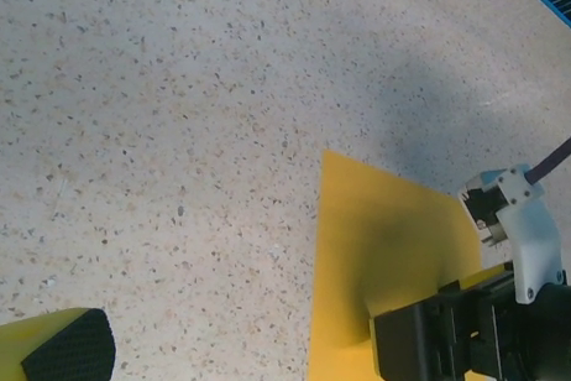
The left/right displacement of the sheet at (352, 271) relative to the tool tip is 8 mm to the right.
Along the gripper's pointing direction, the sheet at (352, 271) lies ahead of the fingertips by 190 mm.
